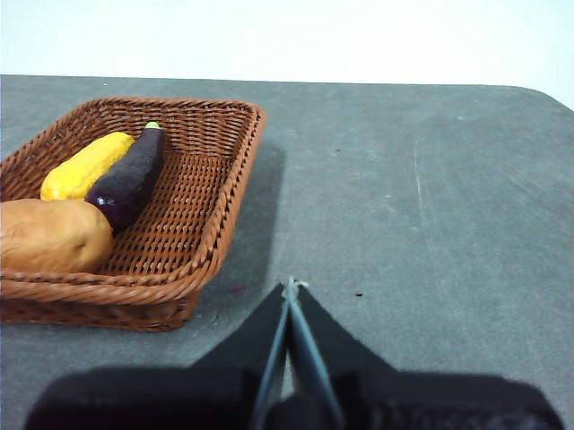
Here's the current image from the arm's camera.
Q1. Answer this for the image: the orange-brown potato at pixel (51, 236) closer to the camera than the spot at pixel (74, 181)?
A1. Yes

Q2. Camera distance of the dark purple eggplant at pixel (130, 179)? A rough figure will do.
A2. The camera sees the dark purple eggplant at pixel (130, 179) at a depth of 324 mm.

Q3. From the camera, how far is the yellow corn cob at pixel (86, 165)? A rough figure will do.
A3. Measured from the camera, the yellow corn cob at pixel (86, 165) is 337 mm away.

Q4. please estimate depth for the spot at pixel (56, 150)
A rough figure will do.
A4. In this image, the depth of the spot at pixel (56, 150) is roughly 366 mm.

